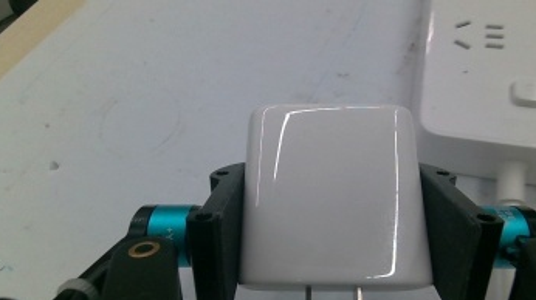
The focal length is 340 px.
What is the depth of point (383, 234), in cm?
7.5
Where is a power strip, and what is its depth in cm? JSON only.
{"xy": [521, 102], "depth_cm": 14.0}
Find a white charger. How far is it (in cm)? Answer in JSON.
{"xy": [333, 228], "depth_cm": 7.7}
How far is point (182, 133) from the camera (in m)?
0.192
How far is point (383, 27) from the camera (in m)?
0.210
